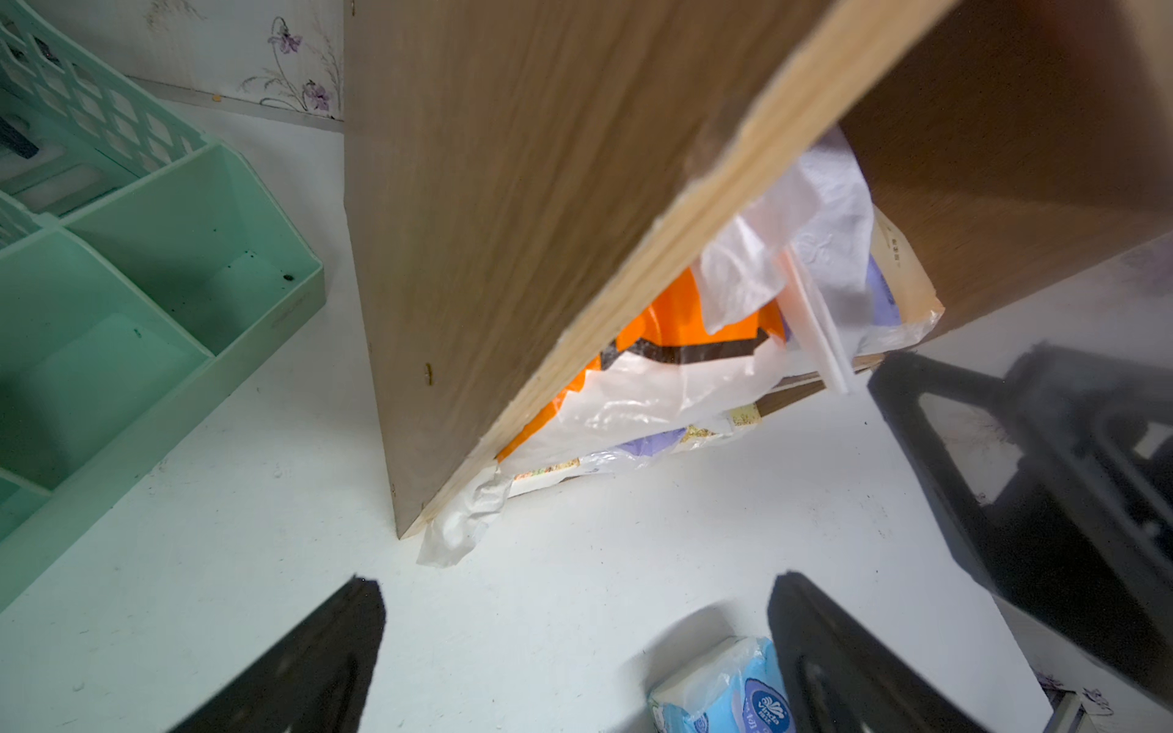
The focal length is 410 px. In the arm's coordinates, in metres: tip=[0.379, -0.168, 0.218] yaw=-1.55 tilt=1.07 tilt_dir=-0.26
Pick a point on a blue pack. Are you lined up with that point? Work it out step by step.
Blue pack: pixel (727, 693)
Where the gripper would land if lowered straight down: (429, 609)
Error right in the picture ≈ 0.205 m
Error up in the picture ≈ -0.046 m
Picture right, in the arm's axes = (cos(yaw), sin(yaw)) = (cos(-1.55), sin(-1.55)) = (0.021, -1.000)
Picture up, in the arm's axes = (-sin(yaw), cos(yaw)) = (1.000, 0.021)
Move = error right · picture right + error up · picture up = 0.205 · (0.021, -1.000) + (-0.046) · (1.000, 0.021) = (-0.042, -0.206) m
New position = tip + move = (0.379, -0.168) + (-0.042, -0.206) = (0.337, -0.374) m
Distance to move = √((-0.042)² + (-0.206)²) = 0.210 m
Lined up (within 0.02 m)? 0.210 ≥ 0.02, so no
